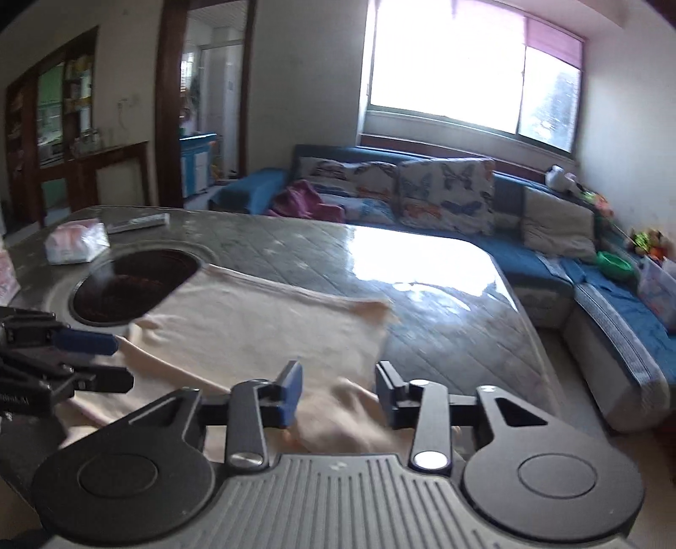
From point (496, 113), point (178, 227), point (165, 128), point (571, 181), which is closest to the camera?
point (178, 227)

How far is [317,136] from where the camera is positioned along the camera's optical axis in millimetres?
1910

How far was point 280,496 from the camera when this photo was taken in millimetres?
46

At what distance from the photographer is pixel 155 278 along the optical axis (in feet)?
1.441

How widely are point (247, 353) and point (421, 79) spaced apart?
2787 millimetres

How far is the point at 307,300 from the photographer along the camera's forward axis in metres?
0.408

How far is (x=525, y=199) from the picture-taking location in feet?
5.726

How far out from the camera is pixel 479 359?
0.340 m

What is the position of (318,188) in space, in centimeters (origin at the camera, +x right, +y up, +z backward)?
(-11.5, 59.5, -173.1)

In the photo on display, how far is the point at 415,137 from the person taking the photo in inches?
92.23

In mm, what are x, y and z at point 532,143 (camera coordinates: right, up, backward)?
(1770, 1363, -2224)

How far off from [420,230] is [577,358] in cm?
113.1

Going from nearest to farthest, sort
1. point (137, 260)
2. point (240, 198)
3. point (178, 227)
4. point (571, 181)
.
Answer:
point (137, 260) → point (178, 227) → point (240, 198) → point (571, 181)

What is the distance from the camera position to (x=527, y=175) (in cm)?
212.2

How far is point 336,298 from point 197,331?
0.182 metres

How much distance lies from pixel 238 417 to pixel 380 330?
301 mm

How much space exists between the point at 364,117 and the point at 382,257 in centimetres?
201.4

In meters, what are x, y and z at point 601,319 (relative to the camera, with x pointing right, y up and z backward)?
(1.233, -0.127, -1.084)

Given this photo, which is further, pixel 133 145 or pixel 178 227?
pixel 133 145

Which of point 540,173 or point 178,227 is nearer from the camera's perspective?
point 178,227

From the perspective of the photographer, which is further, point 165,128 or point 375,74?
point 375,74

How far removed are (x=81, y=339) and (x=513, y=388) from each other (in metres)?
0.416

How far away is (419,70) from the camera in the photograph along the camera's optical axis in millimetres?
2142
